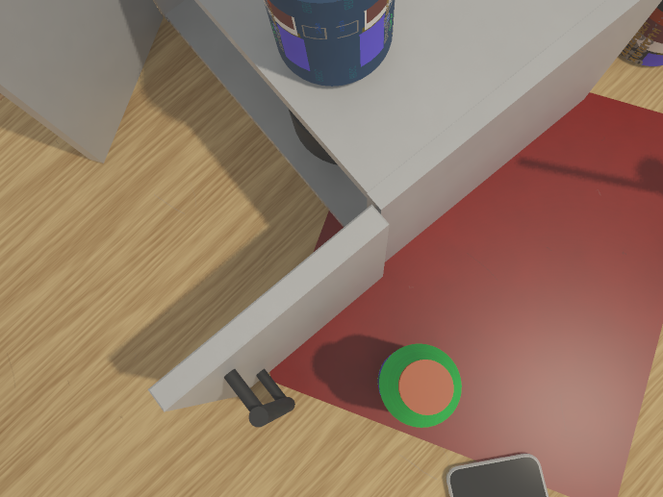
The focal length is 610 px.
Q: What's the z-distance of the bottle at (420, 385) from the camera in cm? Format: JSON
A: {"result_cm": 34.1}
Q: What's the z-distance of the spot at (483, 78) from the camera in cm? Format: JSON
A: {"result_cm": 32.5}
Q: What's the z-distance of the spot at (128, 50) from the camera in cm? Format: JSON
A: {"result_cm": 51.3}
